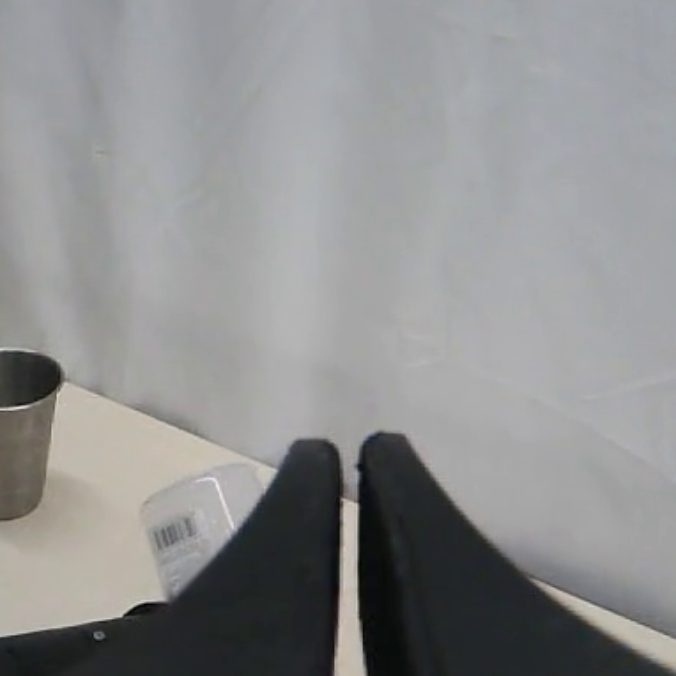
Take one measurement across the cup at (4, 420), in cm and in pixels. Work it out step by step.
Real size: about 14.3 cm
Endpoints: (4, 349), (4, 519)
Size in pixels = 519 - 349 = 170 px
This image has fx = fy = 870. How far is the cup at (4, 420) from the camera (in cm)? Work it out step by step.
Depth = focal length * real size / size in pixels = 870 * 14.3 / 170 = 73.2 cm
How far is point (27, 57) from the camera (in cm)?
80.3
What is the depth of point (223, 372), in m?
0.854
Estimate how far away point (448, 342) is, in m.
0.752
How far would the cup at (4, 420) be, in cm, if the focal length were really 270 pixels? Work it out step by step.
Depth = focal length * real size / size in pixels = 270 * 14.3 / 170 = 22.7 cm
